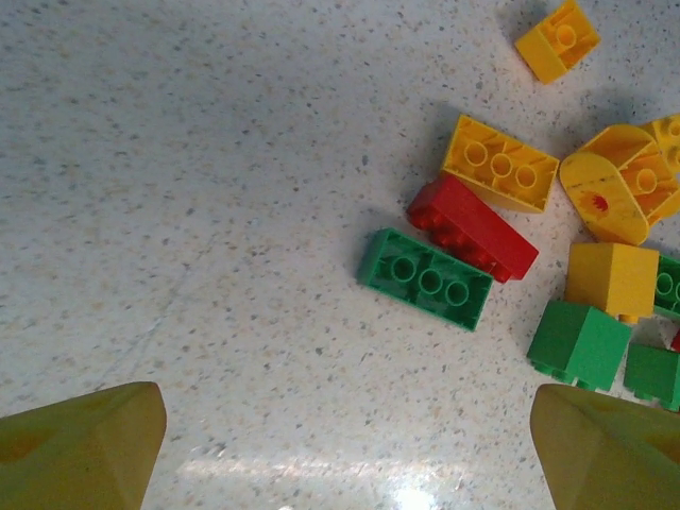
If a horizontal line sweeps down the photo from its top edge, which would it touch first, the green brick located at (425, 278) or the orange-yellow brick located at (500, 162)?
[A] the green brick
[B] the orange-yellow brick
B

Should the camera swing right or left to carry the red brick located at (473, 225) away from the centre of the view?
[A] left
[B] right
A

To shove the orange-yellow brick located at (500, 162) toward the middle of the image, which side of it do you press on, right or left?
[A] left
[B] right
B

